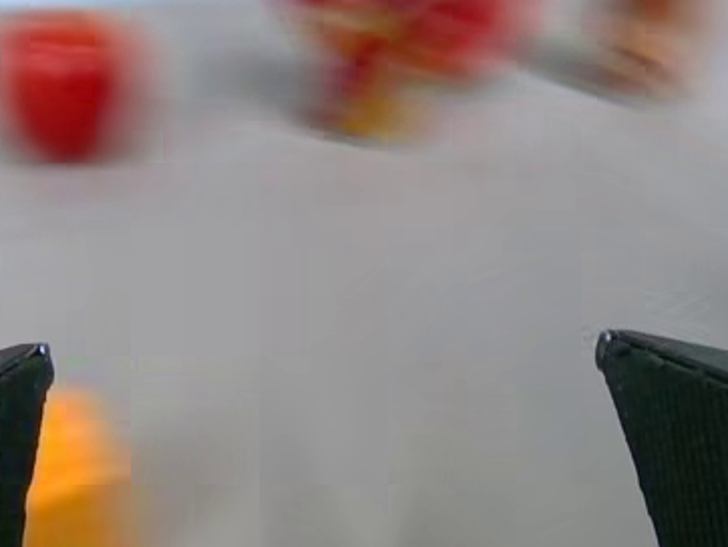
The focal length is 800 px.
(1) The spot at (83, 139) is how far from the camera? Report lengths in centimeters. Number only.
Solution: 36.1
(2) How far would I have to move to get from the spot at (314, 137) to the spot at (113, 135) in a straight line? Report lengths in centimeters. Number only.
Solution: 10.3
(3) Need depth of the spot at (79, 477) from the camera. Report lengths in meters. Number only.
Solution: 0.156
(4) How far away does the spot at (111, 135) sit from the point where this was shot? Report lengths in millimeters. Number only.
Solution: 377
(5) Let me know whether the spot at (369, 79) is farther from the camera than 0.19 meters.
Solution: Yes.
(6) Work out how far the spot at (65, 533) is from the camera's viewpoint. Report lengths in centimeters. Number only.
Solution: 15.9
